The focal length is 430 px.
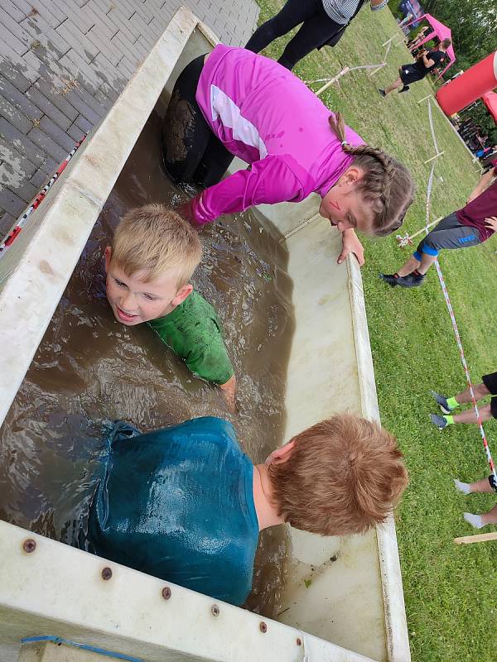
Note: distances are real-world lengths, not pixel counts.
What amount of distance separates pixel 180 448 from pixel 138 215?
44.8 inches

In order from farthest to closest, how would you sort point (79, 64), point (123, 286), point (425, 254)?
point (425, 254) → point (79, 64) → point (123, 286)

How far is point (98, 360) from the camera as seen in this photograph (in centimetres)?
215

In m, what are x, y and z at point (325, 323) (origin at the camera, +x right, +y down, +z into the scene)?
(0.66, -0.07, 3.67)

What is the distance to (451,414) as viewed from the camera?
5223 mm

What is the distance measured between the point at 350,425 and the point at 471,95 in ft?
43.9

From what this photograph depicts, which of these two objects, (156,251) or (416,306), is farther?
(416,306)

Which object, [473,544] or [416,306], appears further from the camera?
[416,306]

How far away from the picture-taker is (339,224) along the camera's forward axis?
2941 mm

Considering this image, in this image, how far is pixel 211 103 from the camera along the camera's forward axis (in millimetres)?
2838

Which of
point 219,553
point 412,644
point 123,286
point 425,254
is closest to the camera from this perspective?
point 219,553

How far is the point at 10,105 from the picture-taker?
10.7 feet

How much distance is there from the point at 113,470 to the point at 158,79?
218 centimetres

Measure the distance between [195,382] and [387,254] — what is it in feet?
14.9

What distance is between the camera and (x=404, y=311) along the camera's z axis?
588 centimetres

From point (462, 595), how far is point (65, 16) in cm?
679

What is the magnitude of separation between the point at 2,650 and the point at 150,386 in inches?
50.8

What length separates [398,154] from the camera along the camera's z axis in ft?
31.3

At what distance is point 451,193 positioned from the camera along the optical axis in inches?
446

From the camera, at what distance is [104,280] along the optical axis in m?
2.31

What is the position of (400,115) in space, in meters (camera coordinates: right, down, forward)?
(3.97, -5.64, 11.13)

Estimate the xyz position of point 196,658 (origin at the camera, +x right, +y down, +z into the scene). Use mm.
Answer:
(-146, 926, 1204)

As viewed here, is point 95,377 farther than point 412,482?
No
